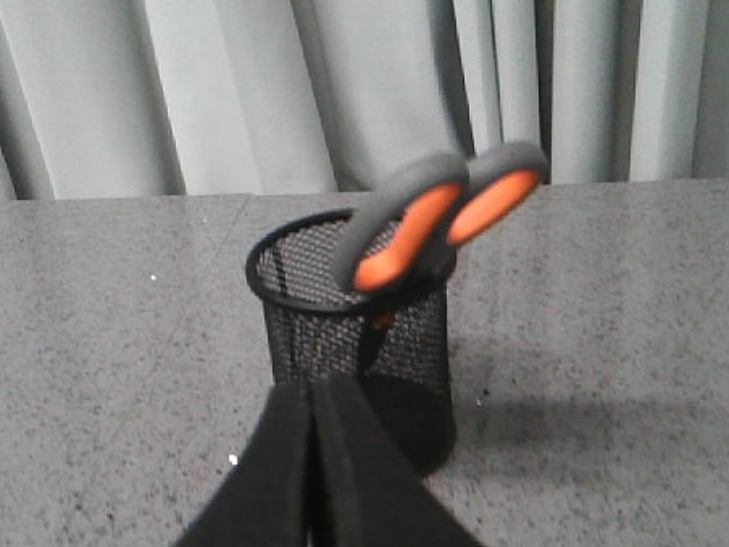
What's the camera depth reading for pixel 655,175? 60.6cm
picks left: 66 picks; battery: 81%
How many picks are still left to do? 66 picks
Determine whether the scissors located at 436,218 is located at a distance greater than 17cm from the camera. yes
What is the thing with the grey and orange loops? It is a pair of scissors.
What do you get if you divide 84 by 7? Dividing 84 by 7 gives 12.
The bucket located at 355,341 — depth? 30.2cm
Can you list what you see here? I can see a pair of scissors in a black mesh cup, a speckled grey tabletop, pale curtains behind it, and dark gripper fingers at the bottom.
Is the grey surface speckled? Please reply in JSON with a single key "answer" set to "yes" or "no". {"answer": "yes"}
